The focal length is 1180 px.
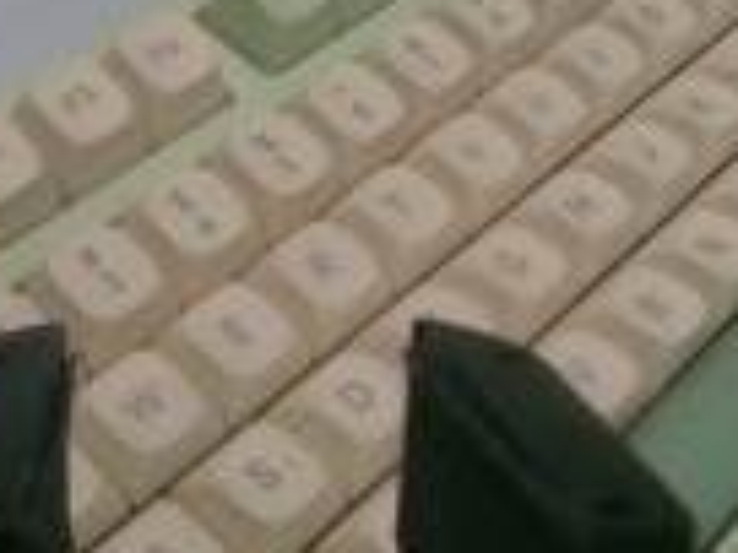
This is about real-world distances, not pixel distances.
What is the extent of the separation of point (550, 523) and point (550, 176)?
0.458 ft

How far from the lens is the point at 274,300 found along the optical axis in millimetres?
177

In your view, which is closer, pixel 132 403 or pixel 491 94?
pixel 132 403

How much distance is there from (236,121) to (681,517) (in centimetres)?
13.7

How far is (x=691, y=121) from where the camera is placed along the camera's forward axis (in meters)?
0.222

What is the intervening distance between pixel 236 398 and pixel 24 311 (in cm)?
3.2

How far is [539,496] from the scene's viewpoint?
0.264ft

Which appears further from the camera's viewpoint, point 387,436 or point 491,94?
point 491,94

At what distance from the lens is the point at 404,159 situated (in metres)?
0.200

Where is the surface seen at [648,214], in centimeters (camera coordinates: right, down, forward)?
(4.4, -1.0, 20.9)

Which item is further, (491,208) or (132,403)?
(491,208)

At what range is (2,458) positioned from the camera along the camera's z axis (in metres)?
0.078

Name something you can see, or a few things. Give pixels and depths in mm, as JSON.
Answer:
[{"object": "keyboard", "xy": [599, 111], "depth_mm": 222}]

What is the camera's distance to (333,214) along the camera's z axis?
18.9cm

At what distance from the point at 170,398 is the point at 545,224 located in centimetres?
7.1

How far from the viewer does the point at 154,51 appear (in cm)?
19.4

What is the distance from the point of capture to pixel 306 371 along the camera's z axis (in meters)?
0.173

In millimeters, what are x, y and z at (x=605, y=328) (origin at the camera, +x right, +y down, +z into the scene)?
(34, 8, 188)
